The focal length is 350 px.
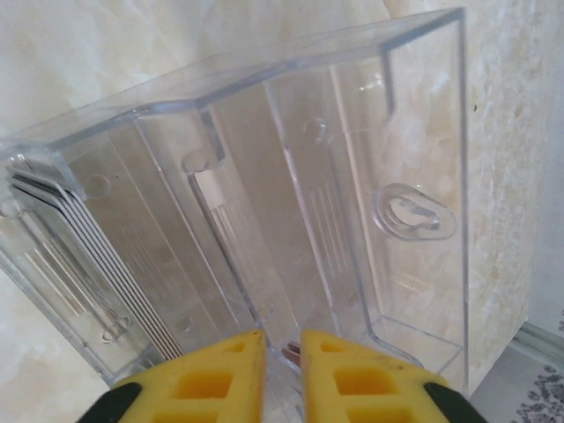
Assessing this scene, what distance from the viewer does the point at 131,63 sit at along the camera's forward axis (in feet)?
0.391

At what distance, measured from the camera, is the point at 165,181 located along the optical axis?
135 millimetres

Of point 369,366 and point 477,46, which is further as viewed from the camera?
point 477,46

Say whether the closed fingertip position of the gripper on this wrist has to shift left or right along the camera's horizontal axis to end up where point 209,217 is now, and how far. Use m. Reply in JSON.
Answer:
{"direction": "left", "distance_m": 0.032}

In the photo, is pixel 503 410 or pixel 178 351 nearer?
pixel 178 351

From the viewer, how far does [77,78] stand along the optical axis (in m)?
0.111

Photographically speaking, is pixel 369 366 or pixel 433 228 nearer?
pixel 369 366

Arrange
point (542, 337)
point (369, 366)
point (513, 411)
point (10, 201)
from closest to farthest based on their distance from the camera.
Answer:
1. point (369, 366)
2. point (10, 201)
3. point (513, 411)
4. point (542, 337)

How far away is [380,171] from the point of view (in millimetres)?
219

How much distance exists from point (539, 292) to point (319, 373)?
0.612 m

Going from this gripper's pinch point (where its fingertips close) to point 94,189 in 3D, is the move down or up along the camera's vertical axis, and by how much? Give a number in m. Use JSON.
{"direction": "up", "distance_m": 0.045}

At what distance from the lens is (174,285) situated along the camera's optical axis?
14.8 centimetres

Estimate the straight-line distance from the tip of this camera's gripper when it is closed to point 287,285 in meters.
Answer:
0.098

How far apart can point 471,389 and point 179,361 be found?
0.517 metres

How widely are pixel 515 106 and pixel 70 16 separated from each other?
1.144 feet

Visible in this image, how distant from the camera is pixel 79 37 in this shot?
0.109 meters

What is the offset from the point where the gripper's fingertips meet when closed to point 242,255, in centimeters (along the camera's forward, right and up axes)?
(7.4, -2.0, 1.6)

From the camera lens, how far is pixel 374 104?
0.653ft

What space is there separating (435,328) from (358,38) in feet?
0.926

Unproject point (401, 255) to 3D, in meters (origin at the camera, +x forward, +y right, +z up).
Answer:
(0.264, 0.091, -0.030)

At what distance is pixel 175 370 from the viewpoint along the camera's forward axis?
6.9cm

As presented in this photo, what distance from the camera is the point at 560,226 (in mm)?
458

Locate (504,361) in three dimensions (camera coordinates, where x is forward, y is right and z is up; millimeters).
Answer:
(574, 372, -245)

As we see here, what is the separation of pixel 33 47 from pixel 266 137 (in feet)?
0.294

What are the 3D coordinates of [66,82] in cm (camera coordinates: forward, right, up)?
(11.0, -6.9, 4.2)

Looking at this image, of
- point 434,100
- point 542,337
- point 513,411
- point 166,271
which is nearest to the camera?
point 166,271

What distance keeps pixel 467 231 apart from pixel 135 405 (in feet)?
1.085
